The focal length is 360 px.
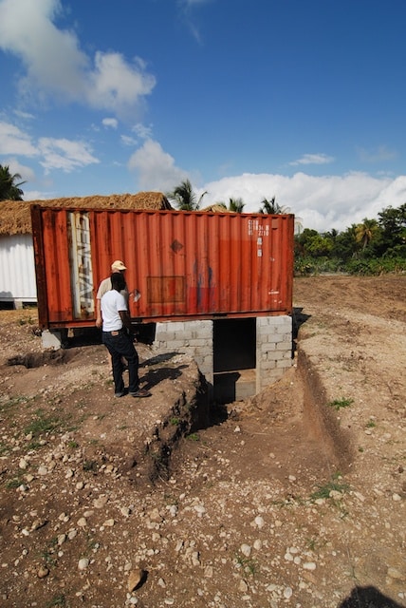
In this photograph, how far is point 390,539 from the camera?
10.5 feet

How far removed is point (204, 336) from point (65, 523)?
16.4 ft

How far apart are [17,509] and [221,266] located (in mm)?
5627

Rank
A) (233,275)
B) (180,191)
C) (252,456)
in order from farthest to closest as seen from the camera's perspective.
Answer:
(180,191) → (233,275) → (252,456)

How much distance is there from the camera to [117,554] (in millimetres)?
3002

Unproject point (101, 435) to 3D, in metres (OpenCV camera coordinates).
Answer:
(-1.26, 1.63, 4.50)

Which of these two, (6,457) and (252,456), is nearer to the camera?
(6,457)

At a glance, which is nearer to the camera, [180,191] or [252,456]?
[252,456]

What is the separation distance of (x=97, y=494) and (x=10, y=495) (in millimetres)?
815

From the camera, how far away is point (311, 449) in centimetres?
517

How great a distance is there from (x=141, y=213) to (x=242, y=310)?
9.82 ft

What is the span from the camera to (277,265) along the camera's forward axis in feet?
26.9

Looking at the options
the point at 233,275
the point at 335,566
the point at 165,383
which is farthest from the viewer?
the point at 233,275

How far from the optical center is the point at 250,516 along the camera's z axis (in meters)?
3.59

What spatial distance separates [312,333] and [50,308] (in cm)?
611

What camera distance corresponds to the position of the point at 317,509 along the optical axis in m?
3.62

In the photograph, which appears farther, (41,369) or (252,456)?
(41,369)

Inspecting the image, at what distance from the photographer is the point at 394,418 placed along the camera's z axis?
506 centimetres

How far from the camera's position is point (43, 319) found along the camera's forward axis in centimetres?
709

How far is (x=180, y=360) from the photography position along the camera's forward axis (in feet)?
23.9

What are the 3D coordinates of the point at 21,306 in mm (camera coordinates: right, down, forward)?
(-6060, 79, 12133)

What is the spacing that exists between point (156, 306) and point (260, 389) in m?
3.21

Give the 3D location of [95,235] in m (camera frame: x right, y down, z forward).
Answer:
(-2.10, -1.34, 7.09)
